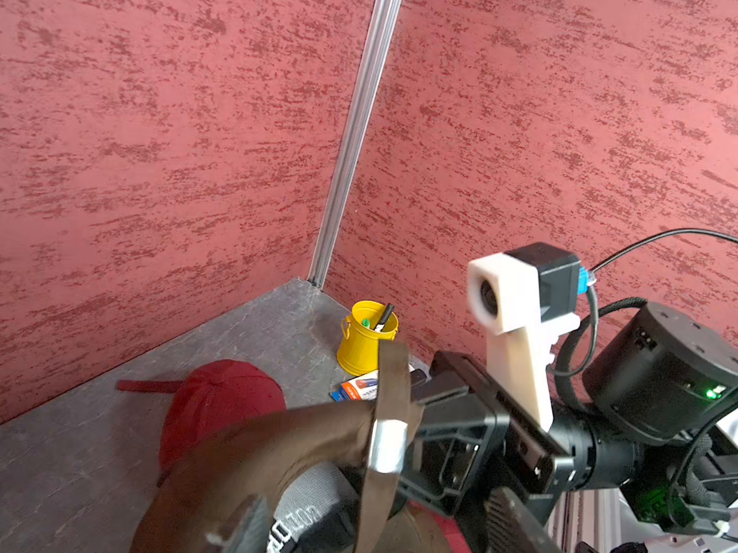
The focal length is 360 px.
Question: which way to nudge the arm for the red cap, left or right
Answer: left

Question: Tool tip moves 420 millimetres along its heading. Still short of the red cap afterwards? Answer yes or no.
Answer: no

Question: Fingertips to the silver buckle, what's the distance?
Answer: 69 millimetres

